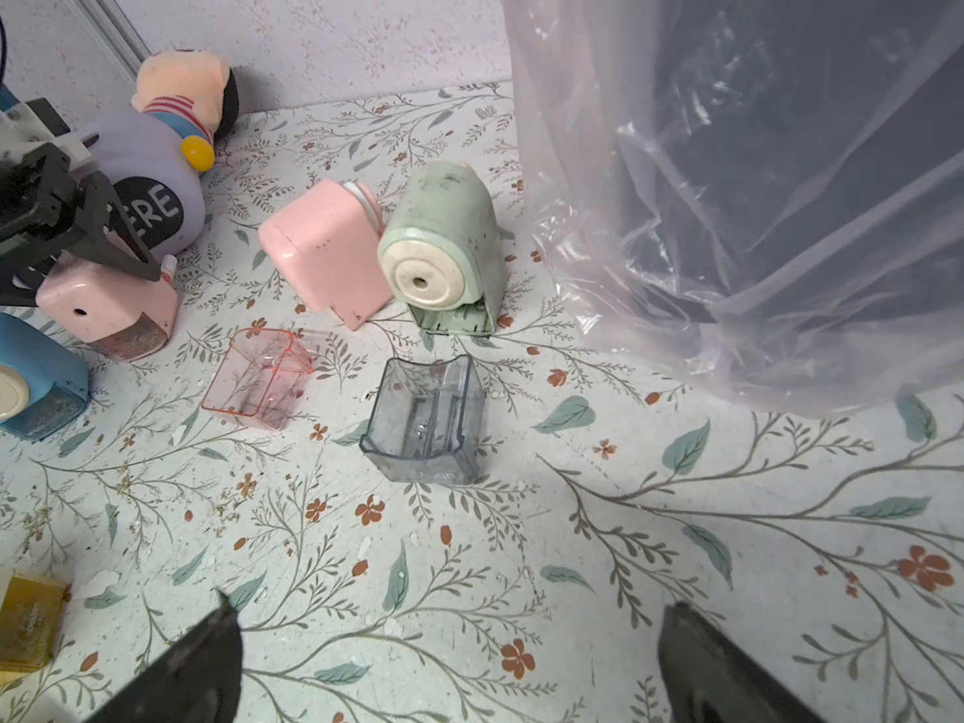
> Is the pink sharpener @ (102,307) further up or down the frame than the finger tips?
up
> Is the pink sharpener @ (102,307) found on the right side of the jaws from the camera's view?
nope
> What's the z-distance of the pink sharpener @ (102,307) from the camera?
approx. 0.344 m
